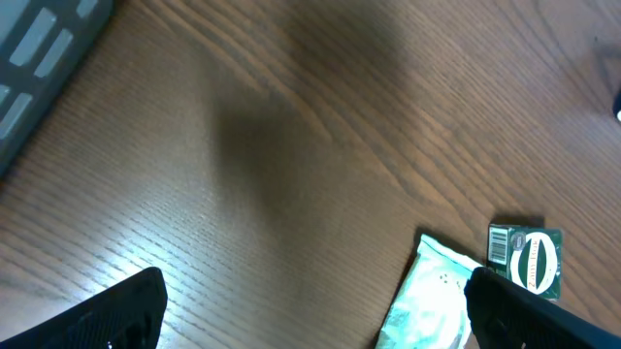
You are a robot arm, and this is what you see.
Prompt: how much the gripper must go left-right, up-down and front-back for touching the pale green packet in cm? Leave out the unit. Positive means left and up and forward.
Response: -8.9, -13.5, 9.5

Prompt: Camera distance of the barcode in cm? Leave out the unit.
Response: 27.9

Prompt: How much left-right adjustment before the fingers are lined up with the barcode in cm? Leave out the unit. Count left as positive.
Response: -16.5

